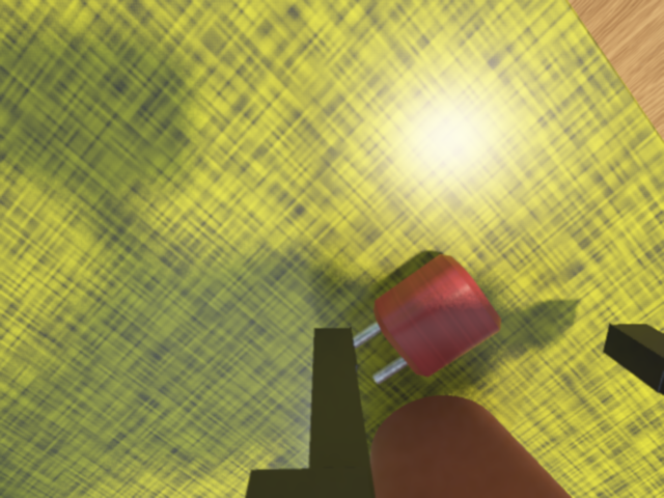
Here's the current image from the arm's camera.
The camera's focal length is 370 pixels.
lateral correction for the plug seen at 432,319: Left.
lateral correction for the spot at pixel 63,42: Left.
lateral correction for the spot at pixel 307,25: Left.
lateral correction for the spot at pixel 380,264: Left.
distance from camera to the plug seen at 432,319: 129 mm.
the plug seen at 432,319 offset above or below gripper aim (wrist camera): Up: 9 mm.
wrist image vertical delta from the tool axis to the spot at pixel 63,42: Up: 100 mm.
